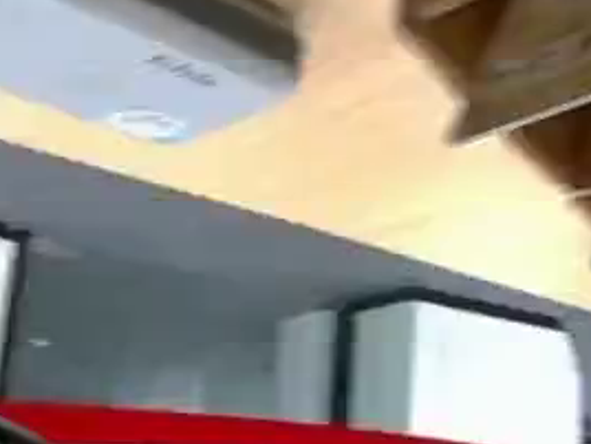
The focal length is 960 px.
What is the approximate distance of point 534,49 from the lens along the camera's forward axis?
5.00 inches

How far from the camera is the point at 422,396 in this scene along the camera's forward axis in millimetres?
3634

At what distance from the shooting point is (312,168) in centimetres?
47.2

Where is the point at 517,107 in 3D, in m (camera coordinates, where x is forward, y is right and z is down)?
(0.120, 0.028, -0.015)

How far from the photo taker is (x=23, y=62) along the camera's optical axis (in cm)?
33.2

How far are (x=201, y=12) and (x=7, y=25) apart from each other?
0.06 meters

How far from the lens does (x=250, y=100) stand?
1.112 ft

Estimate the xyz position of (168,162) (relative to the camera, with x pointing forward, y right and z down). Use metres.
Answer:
(0.480, -0.057, -0.028)

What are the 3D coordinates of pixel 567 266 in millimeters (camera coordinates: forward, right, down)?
(588, 173, 28)

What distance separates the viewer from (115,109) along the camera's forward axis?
0.36 metres

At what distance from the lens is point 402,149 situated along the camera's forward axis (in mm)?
435

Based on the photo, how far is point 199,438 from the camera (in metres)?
1.24

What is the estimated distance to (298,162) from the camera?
465 millimetres
